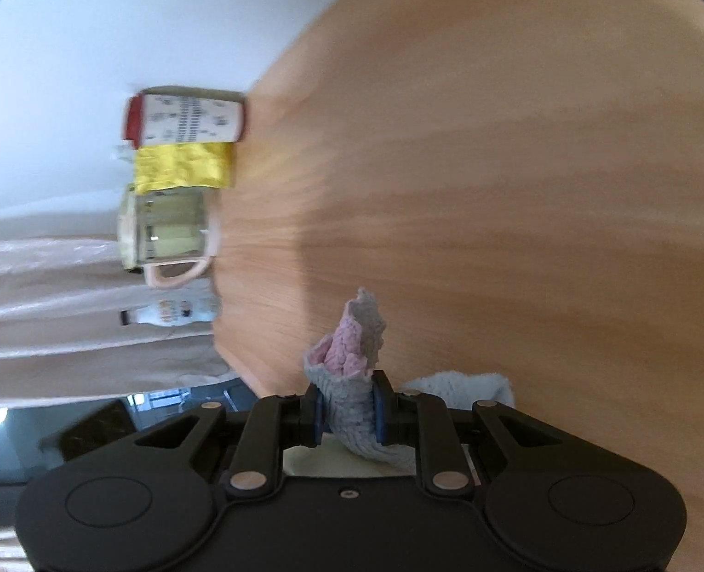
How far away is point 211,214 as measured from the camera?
2.098ft

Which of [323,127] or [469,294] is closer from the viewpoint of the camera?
[469,294]

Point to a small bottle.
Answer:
(180, 312)

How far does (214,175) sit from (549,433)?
607 millimetres

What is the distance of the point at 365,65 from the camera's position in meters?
0.235

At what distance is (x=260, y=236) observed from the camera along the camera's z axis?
0.451 meters

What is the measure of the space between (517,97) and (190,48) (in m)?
0.393

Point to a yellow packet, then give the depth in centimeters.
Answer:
(184, 167), 53.6 centimeters

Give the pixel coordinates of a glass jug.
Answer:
(170, 241)

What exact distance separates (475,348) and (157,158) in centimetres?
60.3

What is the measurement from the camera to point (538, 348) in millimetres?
151

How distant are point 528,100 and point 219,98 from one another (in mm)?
514

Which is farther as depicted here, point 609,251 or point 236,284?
point 236,284

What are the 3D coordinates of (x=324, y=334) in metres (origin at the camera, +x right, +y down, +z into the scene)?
(-0.026, 0.045, 0.329)

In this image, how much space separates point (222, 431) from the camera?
81 mm

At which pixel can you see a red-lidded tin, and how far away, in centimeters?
[184,117], 43.2 centimeters

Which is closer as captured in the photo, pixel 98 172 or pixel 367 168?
pixel 367 168

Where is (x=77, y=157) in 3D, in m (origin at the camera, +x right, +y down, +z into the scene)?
(-0.637, -0.307, 0.576)

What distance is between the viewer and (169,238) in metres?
0.620

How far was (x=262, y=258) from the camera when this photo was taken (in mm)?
451

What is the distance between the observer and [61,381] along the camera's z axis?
2.833ft
